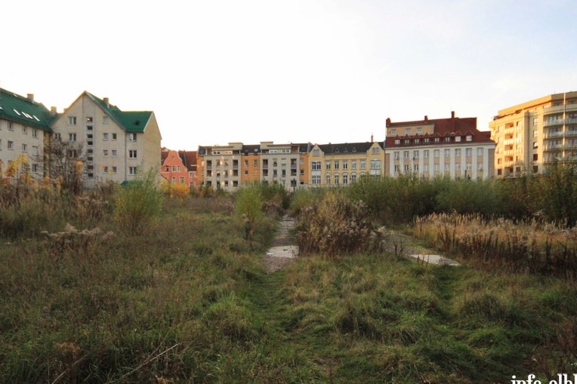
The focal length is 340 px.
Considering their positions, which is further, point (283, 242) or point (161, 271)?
point (283, 242)

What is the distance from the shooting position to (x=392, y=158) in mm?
62205

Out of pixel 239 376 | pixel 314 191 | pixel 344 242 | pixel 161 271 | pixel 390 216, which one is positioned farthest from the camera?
pixel 314 191

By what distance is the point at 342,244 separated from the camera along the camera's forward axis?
6911 millimetres

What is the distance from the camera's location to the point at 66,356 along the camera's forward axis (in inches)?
95.8

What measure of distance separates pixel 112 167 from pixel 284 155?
32.7 m

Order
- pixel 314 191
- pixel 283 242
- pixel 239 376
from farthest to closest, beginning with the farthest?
pixel 314 191
pixel 283 242
pixel 239 376

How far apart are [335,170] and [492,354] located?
63.9 meters

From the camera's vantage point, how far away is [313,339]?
3.35 meters

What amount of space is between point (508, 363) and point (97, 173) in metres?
50.9

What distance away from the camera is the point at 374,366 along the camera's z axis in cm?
280

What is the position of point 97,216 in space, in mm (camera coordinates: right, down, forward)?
(-4760, 625, 8503)

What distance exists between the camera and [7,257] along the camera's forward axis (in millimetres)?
5007

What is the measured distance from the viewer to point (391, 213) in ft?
44.5

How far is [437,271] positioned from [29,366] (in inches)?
214

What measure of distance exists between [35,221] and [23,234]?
0.62 meters

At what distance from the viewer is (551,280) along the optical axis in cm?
486

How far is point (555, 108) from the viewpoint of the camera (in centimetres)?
5997

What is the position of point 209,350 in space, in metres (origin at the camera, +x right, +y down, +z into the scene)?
(-0.66, 1.33, 2.86)

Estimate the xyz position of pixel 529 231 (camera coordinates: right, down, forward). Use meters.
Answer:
(5.63, 0.92, 7.87)

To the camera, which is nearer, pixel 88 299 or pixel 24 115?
pixel 88 299

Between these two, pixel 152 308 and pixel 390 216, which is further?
pixel 390 216

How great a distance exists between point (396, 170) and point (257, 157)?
91.1 ft
